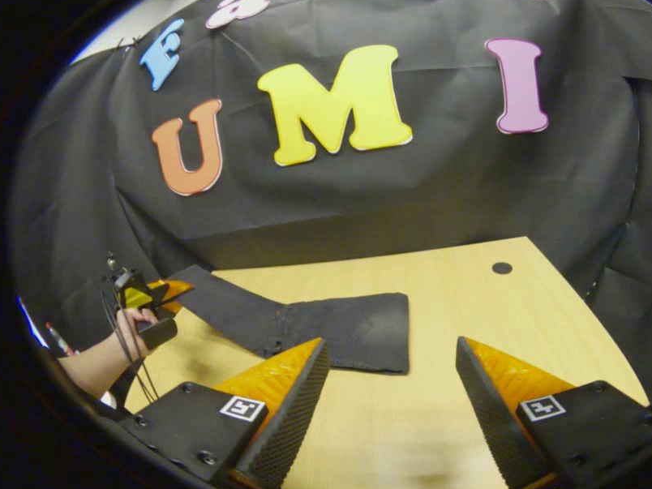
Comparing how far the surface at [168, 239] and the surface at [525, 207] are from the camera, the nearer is the surface at [525, 207].
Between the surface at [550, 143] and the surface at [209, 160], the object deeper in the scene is the surface at [209, 160].
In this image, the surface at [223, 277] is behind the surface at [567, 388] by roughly 91.3 centimeters.
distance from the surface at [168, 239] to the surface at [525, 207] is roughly 135.7 centimeters
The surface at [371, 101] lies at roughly 58.5 centimeters from the camera.
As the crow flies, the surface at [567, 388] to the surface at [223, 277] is 104.4 centimeters.
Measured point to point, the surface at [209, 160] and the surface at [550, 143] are 106.0 centimeters apart.
